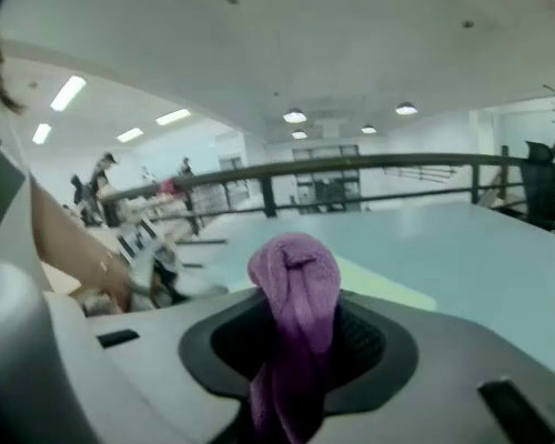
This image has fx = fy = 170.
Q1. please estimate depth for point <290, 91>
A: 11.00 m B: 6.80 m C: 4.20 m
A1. C

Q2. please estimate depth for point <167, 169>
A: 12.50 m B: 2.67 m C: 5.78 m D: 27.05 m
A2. C

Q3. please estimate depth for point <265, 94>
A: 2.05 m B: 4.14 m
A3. B

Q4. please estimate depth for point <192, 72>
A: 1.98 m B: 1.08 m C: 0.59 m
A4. A

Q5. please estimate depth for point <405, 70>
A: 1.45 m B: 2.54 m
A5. B

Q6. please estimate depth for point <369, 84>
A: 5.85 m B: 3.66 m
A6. B

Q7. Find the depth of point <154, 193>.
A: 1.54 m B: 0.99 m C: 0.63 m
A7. B

